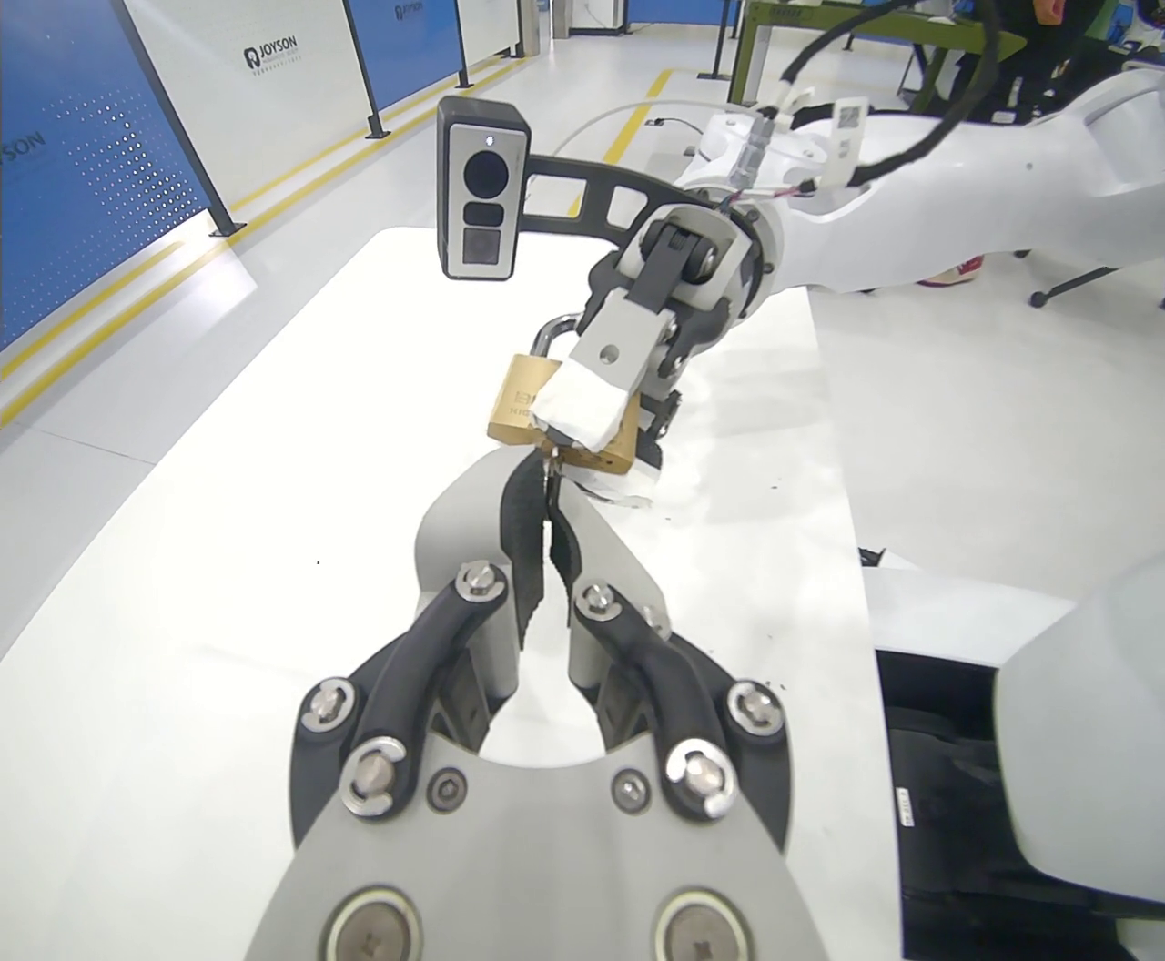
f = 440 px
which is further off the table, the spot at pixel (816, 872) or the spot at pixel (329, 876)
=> The spot at pixel (329, 876).
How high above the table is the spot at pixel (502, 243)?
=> ~0.194 meters.
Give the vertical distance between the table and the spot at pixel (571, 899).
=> ~0.220 meters.
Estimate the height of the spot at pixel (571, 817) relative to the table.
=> ~0.218 meters.
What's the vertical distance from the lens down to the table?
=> ~0.287 meters.
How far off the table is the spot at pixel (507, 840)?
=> ~0.219 meters.
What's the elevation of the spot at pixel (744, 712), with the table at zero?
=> ~0.206 meters.
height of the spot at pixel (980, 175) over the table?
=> ~0.201 meters.
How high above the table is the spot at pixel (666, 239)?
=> ~0.225 meters.
